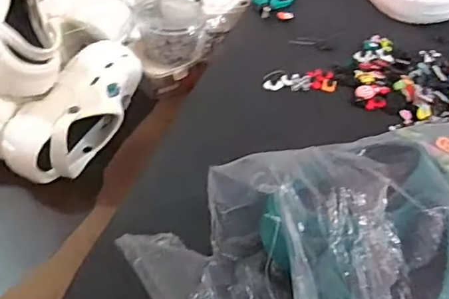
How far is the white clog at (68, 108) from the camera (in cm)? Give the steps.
Endpoints: (135, 54), (15, 173)
Real span ~ 25.2 cm
Span in pixels = sqrt((135 - 15)**2 + (173 - 54)**2) = 169 px
Focal length ~ 480 px
Distance = focal length * real span / span in pixels = 480 * 25.2 / 169 = 71.6 cm
